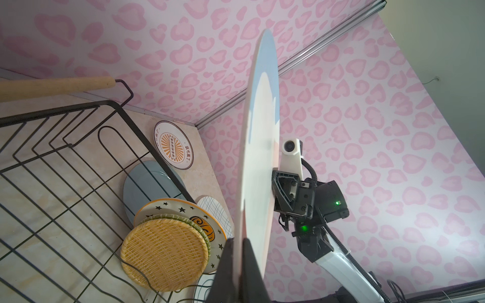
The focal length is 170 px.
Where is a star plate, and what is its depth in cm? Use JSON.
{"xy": [184, 209], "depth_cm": 36.1}
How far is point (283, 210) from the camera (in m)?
0.294
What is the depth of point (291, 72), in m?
0.813
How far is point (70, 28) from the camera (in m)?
0.339
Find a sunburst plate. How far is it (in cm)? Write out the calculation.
Position in the image: (173, 145)
Edges: (159, 122), (188, 168)
Apparent size = √((188 - 159)² + (168 - 122)²) = 54 px
Actual size ≈ 20.1 cm
Depth = focal length · actual size / apparent size = 170 · 20.1 / 54 = 63.3 cm
